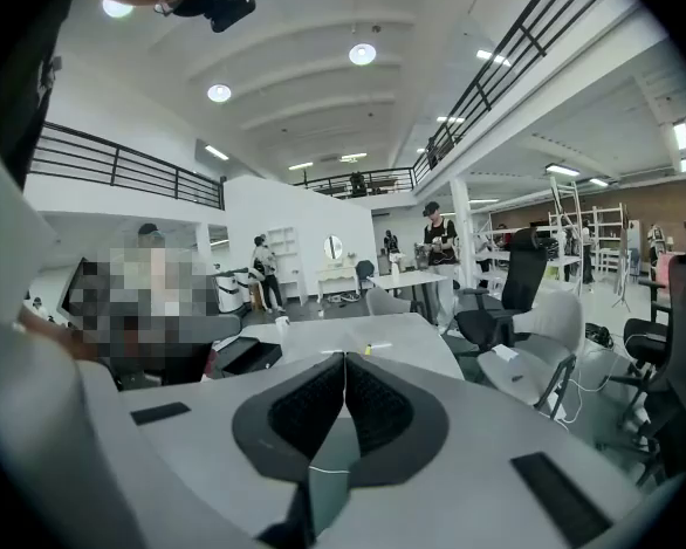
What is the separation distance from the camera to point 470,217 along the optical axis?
10.025 ft

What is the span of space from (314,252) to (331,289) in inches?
41.52

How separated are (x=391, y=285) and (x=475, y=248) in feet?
9.35

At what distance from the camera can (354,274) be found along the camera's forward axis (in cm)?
407.5

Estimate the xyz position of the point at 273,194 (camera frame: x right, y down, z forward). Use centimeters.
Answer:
(-185.3, -210.0, 425.2)

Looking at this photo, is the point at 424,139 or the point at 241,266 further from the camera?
the point at 424,139

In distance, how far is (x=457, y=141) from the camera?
294.2 centimetres

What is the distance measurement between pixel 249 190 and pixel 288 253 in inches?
84.49

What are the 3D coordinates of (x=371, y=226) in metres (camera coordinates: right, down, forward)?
(0.720, -1.201, 4.286)

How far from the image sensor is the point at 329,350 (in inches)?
29.98

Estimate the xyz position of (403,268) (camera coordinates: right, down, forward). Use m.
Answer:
(2.387, -0.223, 6.764)

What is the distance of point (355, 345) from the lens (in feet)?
2.54

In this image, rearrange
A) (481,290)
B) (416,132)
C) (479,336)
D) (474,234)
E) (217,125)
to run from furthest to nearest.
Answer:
(416,132)
(217,125)
(474,234)
(481,290)
(479,336)

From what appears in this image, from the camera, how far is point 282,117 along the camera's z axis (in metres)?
4.75

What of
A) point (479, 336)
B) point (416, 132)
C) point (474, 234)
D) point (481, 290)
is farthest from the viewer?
point (416, 132)

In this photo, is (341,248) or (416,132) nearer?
(341,248)

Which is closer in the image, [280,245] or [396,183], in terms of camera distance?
[280,245]

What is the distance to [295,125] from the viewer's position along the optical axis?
5.29 meters

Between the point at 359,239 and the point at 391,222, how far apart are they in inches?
116.22

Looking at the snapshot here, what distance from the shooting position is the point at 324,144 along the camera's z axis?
6713mm

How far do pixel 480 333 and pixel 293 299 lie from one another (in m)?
4.42

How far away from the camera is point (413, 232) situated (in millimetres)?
6618

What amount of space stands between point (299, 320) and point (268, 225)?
266.4 cm
